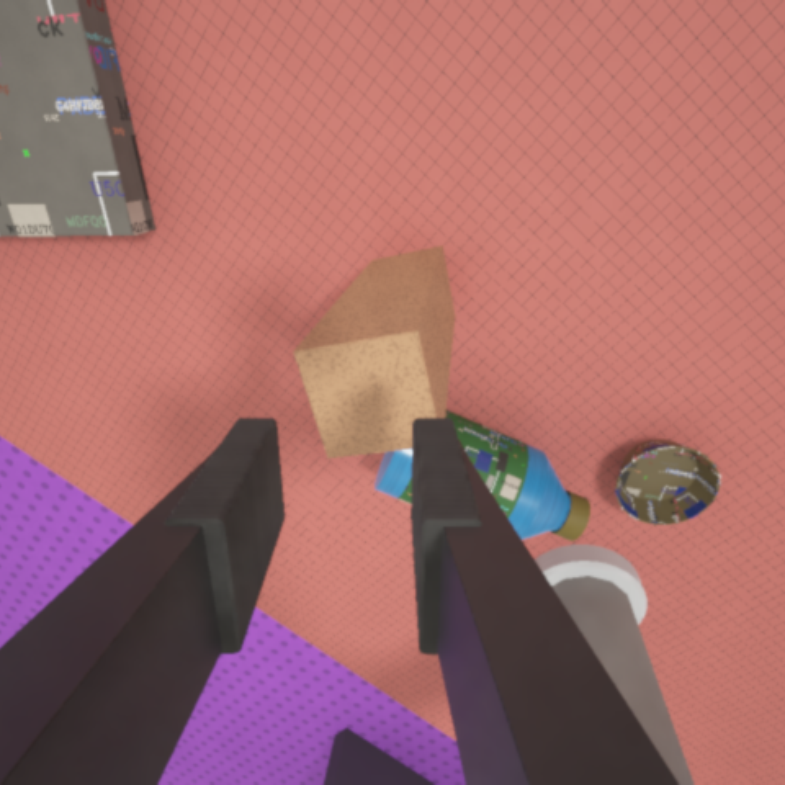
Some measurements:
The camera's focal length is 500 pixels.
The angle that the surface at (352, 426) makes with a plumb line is 90°.
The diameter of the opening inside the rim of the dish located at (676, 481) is 5.9 centimetres.
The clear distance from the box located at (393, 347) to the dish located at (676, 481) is 14.2 centimetres.
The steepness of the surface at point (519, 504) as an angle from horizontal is 23°.
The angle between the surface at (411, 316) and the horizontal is 90°.
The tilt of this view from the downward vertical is 28°.
